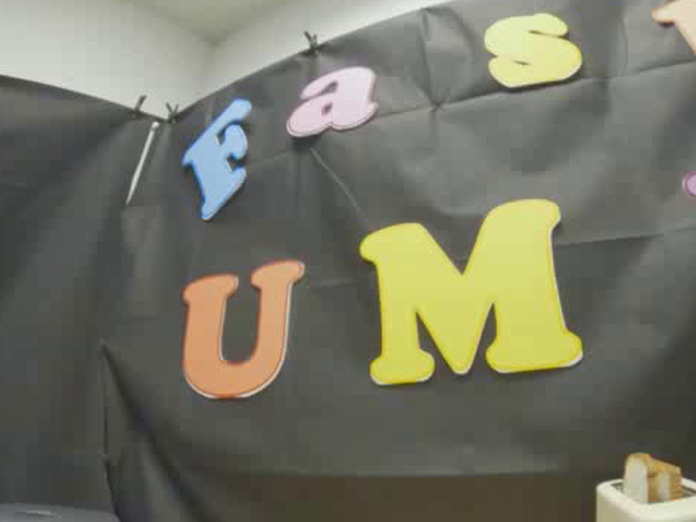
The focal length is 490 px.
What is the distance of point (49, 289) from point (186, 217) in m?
0.443

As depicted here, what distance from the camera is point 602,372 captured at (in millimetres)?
602

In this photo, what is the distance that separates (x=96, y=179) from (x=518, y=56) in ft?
3.998

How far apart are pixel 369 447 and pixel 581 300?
433 mm

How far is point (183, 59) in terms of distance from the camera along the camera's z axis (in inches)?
95.73

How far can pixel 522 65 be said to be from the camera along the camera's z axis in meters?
0.894

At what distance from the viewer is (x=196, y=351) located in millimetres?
1036

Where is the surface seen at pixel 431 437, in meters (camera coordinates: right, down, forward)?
(0.129, 0.305, 0.699)

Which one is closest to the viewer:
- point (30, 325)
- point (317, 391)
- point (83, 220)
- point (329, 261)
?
point (317, 391)

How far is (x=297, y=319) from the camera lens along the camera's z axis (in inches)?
36.66

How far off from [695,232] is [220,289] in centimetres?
93.8

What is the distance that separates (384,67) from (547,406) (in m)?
0.953

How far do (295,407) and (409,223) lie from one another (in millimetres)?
429

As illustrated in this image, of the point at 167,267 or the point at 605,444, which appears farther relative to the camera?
the point at 167,267

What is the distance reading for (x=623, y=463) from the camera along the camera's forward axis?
0.552 meters

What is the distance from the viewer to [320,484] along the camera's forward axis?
761 millimetres

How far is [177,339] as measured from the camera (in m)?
1.091

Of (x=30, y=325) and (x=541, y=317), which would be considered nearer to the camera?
(x=541, y=317)

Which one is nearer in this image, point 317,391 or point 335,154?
point 317,391

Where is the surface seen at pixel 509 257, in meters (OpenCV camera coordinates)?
(0.251, -0.016, 0.740)

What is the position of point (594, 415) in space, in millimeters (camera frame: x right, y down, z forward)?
(349, 229, 588)

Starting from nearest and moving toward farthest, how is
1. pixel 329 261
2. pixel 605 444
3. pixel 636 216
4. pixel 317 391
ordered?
1. pixel 605 444
2. pixel 636 216
3. pixel 317 391
4. pixel 329 261

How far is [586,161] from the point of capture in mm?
741
